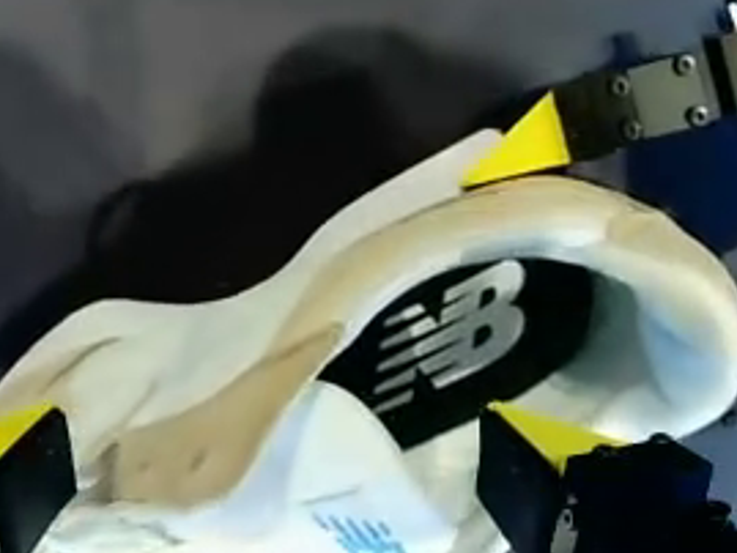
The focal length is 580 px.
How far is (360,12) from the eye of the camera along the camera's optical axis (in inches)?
7.38

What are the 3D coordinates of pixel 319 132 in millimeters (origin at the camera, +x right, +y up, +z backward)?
(-17, 49, -195)

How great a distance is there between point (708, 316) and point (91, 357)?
0.160 m

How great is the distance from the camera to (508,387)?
0.180 meters

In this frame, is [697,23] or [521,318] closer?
[521,318]

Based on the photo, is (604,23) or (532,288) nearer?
(532,288)

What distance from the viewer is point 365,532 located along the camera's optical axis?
0.119 meters

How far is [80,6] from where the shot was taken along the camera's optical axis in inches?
6.78

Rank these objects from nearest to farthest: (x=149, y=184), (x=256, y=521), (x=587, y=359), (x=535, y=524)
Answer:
(x=535, y=524), (x=256, y=521), (x=587, y=359), (x=149, y=184)

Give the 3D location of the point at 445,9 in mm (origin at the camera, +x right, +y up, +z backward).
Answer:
(30, 94, -191)

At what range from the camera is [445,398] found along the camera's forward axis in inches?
7.07

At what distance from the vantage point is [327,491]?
11.3 centimetres

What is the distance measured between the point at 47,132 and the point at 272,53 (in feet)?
0.286

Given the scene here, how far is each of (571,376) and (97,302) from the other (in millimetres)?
161

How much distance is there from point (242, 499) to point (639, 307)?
0.349ft

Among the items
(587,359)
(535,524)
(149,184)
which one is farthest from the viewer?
(149,184)

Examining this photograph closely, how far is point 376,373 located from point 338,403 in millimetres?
67

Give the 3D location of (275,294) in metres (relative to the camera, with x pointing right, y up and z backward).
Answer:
(-0.021, -0.004, -0.133)

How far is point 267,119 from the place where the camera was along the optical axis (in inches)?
7.53

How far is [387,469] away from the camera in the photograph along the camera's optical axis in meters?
0.114

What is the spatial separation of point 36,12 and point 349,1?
0.381 ft

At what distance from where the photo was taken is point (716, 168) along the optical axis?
0.725 ft

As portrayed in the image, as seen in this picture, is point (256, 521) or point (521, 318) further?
point (521, 318)
